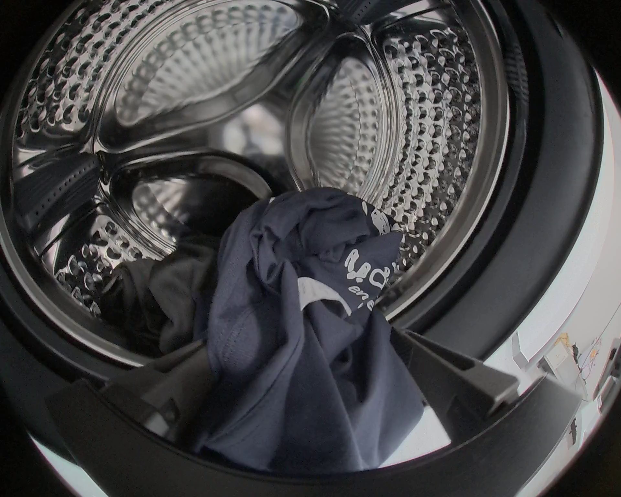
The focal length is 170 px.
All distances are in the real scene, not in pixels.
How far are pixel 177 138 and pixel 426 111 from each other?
1.170 ft

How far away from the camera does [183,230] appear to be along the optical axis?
24.6cm

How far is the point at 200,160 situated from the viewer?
0.587ft

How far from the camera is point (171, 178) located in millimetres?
181

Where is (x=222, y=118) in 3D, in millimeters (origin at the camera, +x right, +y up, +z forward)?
(-104, 155, 155)

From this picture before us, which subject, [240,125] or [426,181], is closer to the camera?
[240,125]

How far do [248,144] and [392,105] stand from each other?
0.262 meters

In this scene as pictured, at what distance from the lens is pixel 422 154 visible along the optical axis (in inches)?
8.77

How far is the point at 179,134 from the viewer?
150mm

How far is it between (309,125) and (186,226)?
25.0cm

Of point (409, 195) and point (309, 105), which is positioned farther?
point (409, 195)

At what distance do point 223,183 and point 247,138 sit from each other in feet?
0.227

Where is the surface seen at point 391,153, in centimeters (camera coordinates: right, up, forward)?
(15.5, 18.0, 27.6)

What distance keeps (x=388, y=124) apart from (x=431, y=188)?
0.149m

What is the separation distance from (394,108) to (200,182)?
1.130ft

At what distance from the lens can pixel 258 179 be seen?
21.2 cm

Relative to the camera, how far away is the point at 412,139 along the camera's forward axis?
231 millimetres

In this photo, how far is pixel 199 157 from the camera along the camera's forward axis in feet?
0.578

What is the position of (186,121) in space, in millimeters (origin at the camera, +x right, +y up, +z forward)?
(-150, 154, 144)

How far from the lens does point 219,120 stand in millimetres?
155

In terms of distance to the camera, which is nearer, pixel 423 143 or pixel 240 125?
pixel 240 125
